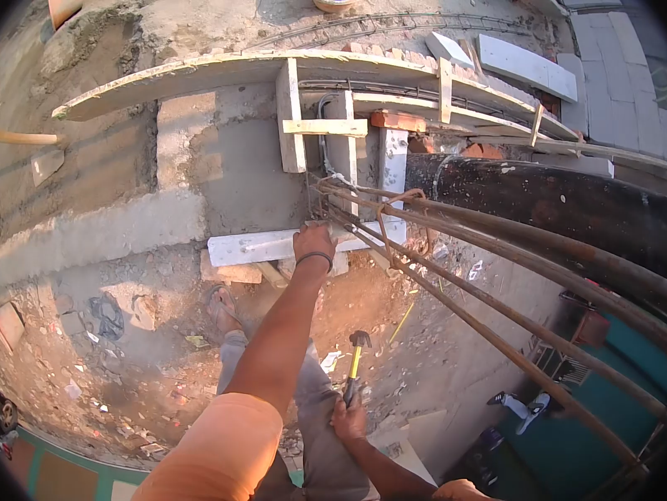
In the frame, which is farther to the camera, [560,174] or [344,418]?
[344,418]

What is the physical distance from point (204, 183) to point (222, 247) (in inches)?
7.21

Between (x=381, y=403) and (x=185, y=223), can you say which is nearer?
(x=185, y=223)

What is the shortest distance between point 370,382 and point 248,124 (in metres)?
1.374

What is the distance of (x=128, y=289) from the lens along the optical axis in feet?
2.441

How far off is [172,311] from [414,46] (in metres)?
1.472

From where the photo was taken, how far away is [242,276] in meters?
0.817

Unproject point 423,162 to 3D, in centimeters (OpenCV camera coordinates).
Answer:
(25.9, -25.1, 67.6)

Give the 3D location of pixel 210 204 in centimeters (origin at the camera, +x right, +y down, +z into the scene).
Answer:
(-34.1, -12.5, 64.4)

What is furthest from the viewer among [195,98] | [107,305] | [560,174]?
[107,305]

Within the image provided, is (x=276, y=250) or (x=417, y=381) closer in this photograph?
(x=276, y=250)

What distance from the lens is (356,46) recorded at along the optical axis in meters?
0.582

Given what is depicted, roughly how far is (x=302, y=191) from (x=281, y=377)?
0.524m

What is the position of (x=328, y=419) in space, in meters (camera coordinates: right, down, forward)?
(-0.010, 0.397, 0.506)

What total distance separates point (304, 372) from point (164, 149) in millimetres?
737

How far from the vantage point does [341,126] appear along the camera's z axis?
19.37 inches

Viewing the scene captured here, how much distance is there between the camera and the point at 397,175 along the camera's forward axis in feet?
2.377

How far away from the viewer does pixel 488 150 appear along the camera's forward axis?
100.7cm

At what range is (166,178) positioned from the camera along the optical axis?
22.50 inches

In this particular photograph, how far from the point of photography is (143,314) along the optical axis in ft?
2.420

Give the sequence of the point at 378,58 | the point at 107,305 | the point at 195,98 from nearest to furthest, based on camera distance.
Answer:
the point at 378,58 → the point at 195,98 → the point at 107,305

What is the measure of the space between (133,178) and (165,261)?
31.3 cm

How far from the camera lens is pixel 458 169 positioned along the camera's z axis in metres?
0.553
